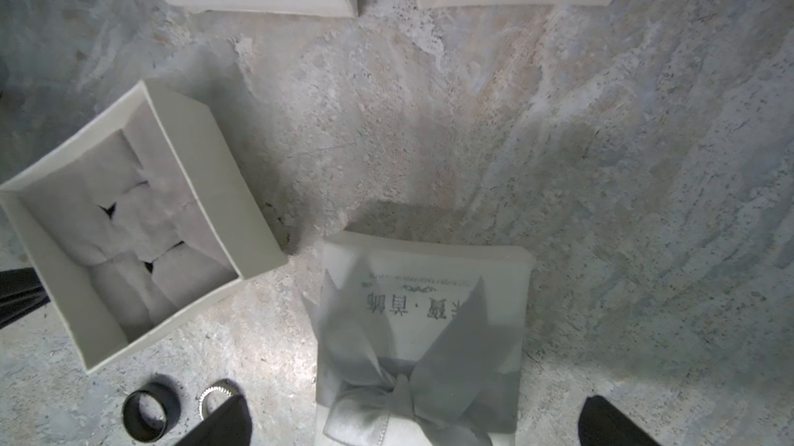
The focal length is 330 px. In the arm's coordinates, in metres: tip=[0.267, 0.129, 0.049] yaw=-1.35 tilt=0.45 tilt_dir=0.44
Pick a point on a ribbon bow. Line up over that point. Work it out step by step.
Ribbon bow: at (453, 395)
Where the gripper would land: (417, 384)
Offset right in the image: about 0.013 m
Offset up in the image: about -0.003 m
Image right, in the arm's axes = (cos(yaw), sin(yaw)) = (cos(-1.35), sin(-1.35)) = (0.219, -0.976)
Image up, in the arm's axes = (-sin(yaw), cos(yaw)) = (0.976, 0.219)
Move = offset right * image right + offset up * image up = 0.013 * (0.219, -0.976) + (-0.003) * (0.976, 0.219) = (0.000, -0.013) m
Target = tip + move = (0.267, 0.129) + (0.000, -0.013) = (0.267, 0.116) m
Distance to move = sqrt(0.000^2 + (-0.013)^2) = 0.013 m
Lined up already (within 0.02 m)? 0.013 < 0.02, so yes
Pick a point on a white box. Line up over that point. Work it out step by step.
White box: at (183, 116)
Where the gripper would land: (417, 384)
Offset right in the image: about -0.092 m
Offset up in the image: about 0.089 m
Image right, in the arm's axes = (cos(yaw), sin(yaw)) = (cos(-1.35), sin(-1.35)) = (0.219, -0.976)
Image up, in the arm's axes = (-sin(yaw), cos(yaw)) = (0.976, 0.219)
Move = offset right * image right + offset up * image up = -0.092 * (0.219, -0.976) + 0.089 * (0.976, 0.219) = (0.067, 0.109) m
Target = tip + move = (0.267, 0.129) + (0.067, 0.109) = (0.334, 0.238) m
Distance to move = sqrt(0.067^2 + 0.109^2) = 0.128 m
Lined up already (within 0.02 m)? 0.128 >= 0.02, so no
